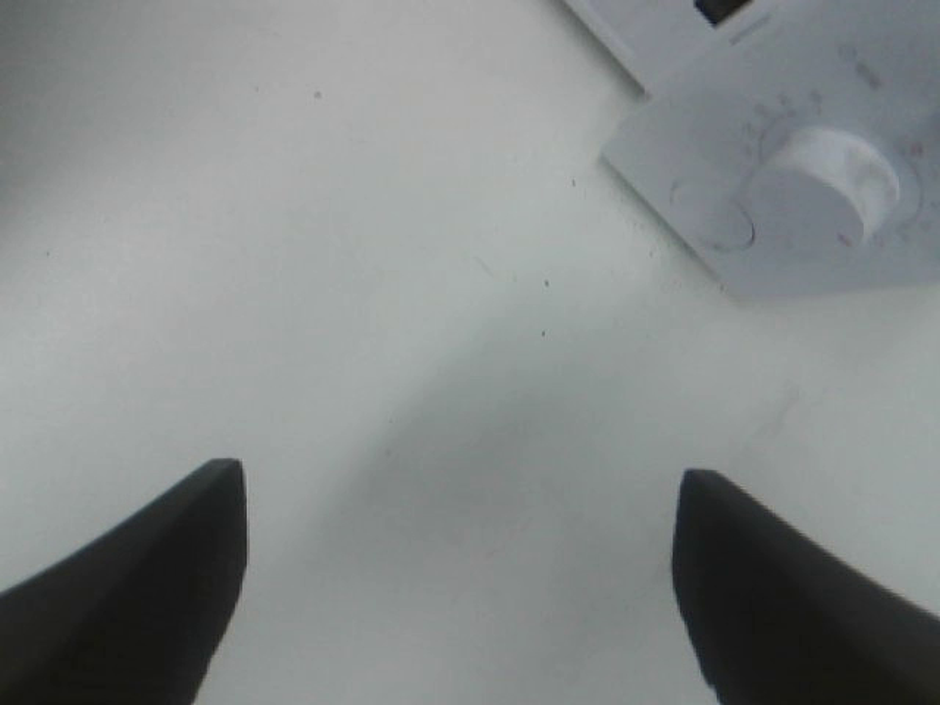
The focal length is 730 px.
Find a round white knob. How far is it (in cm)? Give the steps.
Pixel: (827, 191)
Opposite edges: (809, 250), (840, 130)
Size in the image = √((840 - 809)² + (250 - 130)²) = 124 px
Physical size ≈ 3.6 cm
Distance = focal length · physical size / size in the image = 730 · 3.6 / 124 = 21.2 cm
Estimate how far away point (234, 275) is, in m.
0.269
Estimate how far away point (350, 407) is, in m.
0.278
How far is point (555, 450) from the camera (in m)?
0.297
